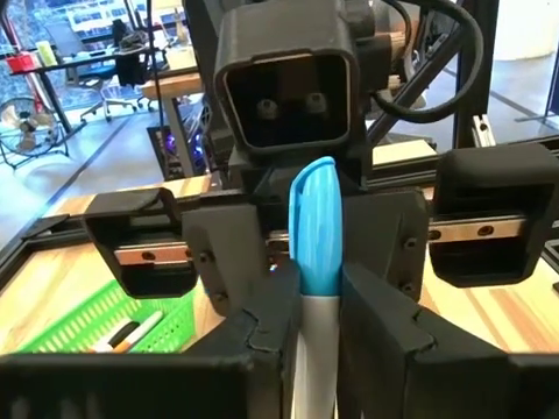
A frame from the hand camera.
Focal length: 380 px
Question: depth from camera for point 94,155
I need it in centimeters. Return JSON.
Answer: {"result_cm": 350}

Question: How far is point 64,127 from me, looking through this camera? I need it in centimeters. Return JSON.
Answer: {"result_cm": 405}

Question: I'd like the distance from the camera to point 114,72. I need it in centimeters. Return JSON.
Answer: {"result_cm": 400}

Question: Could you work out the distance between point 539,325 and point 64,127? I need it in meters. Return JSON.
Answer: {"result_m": 4.59}

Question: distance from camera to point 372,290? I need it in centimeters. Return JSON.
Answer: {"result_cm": 8}

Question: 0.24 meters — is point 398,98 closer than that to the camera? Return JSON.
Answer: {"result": false}

